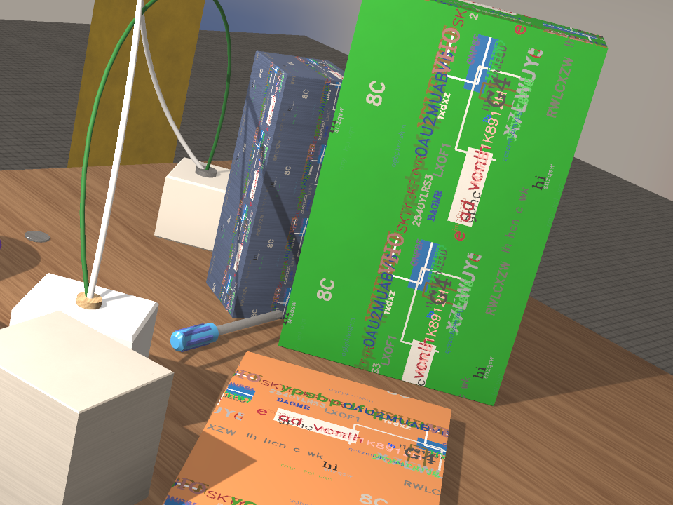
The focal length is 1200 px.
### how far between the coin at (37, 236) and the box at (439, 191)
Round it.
39 cm

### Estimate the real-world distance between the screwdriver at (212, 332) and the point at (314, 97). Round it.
21 cm

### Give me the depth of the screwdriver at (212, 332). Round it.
97 cm

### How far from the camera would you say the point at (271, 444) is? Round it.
83 cm

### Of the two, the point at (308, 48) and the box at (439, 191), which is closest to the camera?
the box at (439, 191)

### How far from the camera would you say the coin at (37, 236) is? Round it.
110 cm

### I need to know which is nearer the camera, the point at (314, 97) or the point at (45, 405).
the point at (45, 405)

